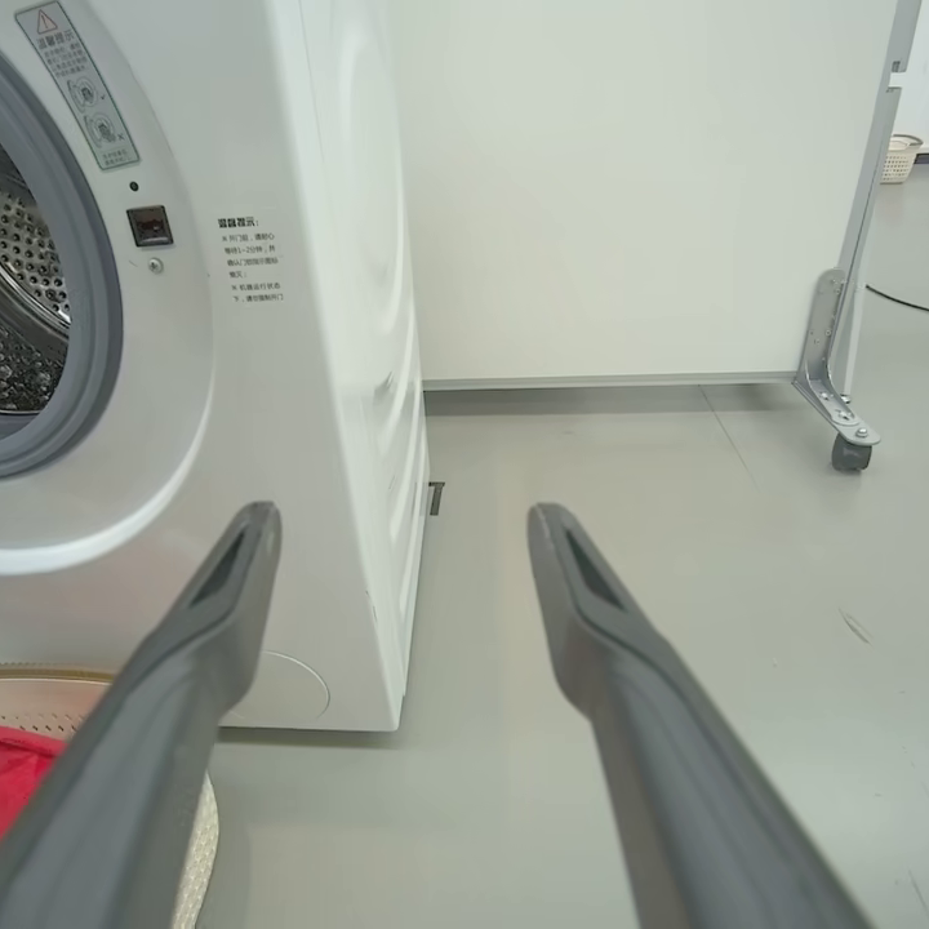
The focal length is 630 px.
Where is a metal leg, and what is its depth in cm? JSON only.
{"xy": [852, 447], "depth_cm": 79.1}
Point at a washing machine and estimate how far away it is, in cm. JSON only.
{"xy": [96, 172], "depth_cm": 32.5}
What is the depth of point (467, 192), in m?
0.813
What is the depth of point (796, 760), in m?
0.511
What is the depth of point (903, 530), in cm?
72.0
